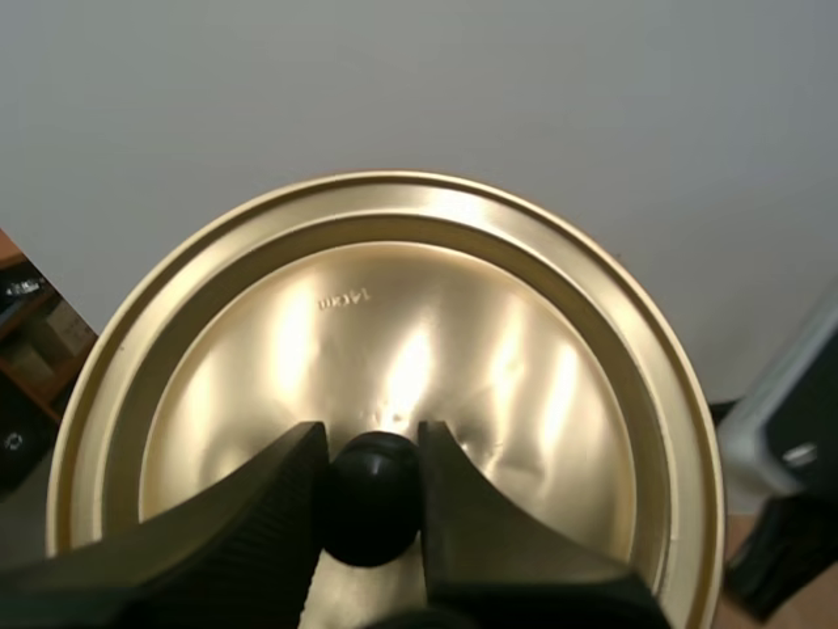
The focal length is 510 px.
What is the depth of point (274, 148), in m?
0.327
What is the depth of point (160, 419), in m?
0.144
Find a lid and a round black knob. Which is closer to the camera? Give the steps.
Lid: pixel (359, 302), depth ≈ 14.8 cm
Round black knob: pixel (368, 516), depth ≈ 11.4 cm
Depths: 11.4 < 14.8
Closer: round black knob
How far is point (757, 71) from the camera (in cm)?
24.3
